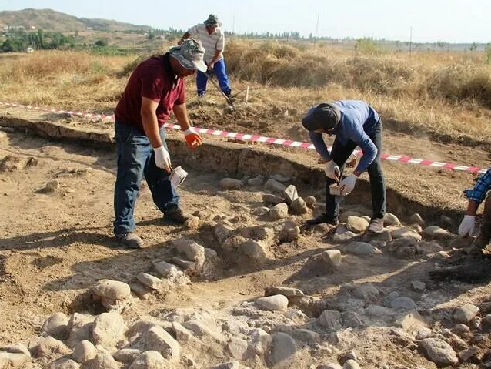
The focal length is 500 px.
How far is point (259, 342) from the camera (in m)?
2.705
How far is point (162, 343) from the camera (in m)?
2.625
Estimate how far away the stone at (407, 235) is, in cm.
423.4
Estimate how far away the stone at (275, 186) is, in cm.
544.5
